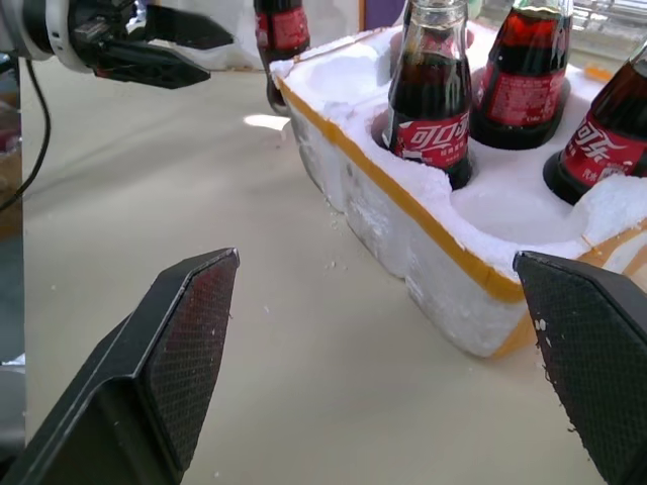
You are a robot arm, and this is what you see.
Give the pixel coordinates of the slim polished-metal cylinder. I can't find the slim polished-metal cylinder in this picture.
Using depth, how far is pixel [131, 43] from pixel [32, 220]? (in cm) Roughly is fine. 22 centimeters
